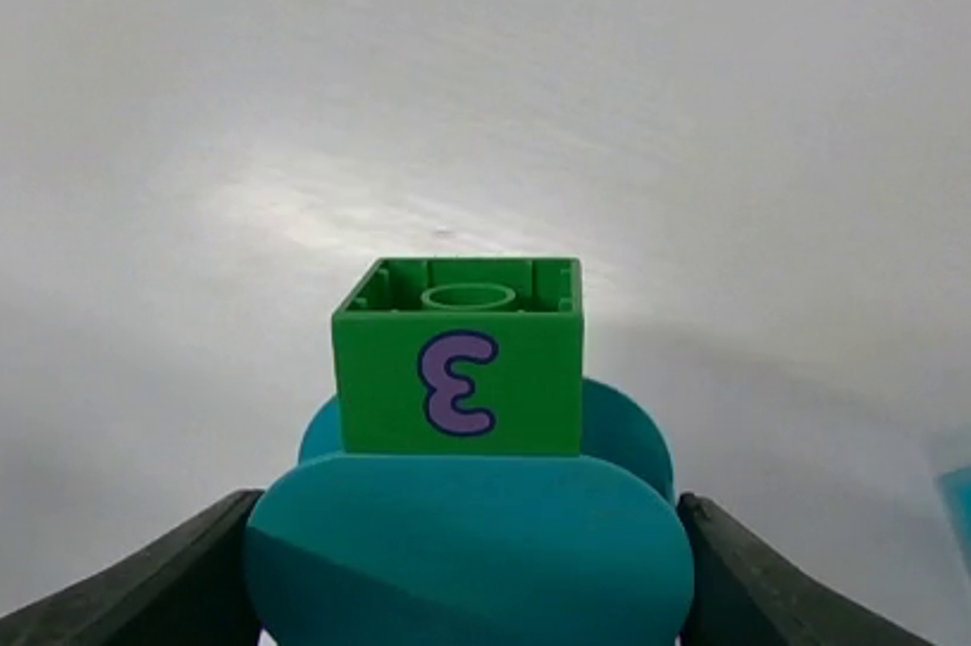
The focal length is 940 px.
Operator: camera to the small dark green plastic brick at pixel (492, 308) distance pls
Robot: Roughly 12.6 cm.
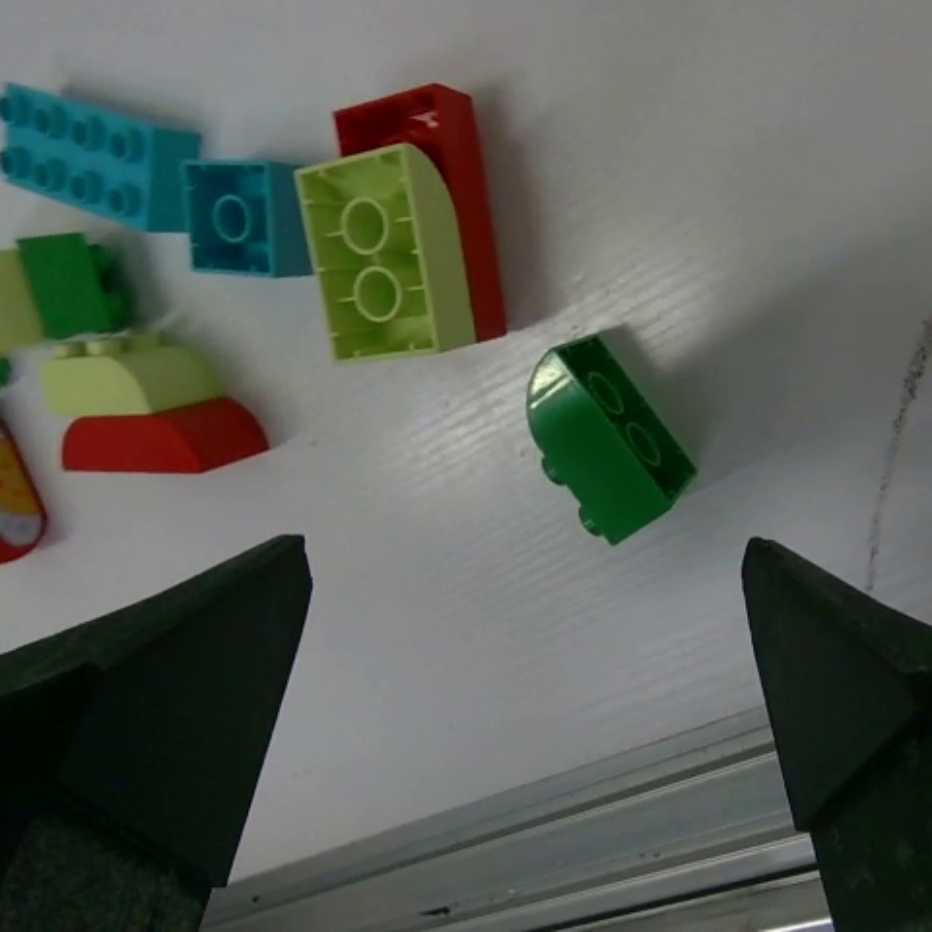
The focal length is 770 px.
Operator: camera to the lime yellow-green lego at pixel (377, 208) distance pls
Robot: Roughly 18.3 cm.
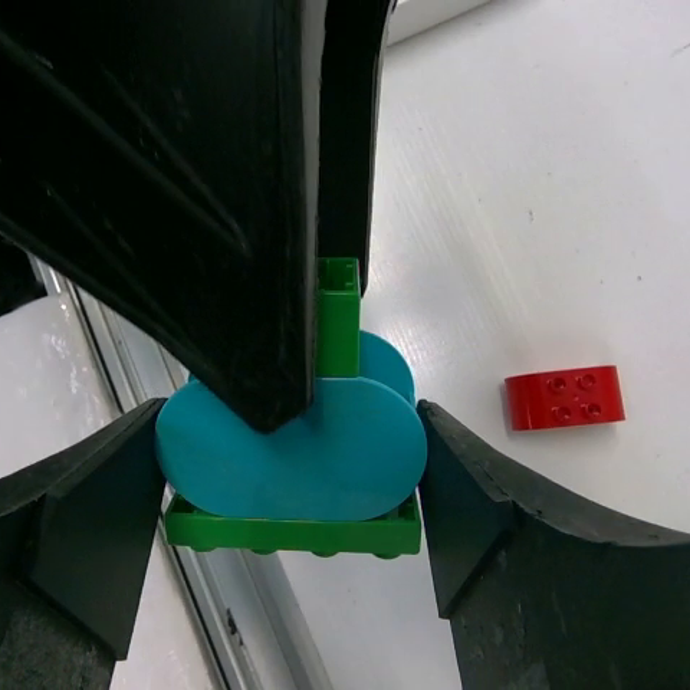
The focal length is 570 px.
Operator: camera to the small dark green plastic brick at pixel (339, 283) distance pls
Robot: Roughly 13.7 cm.
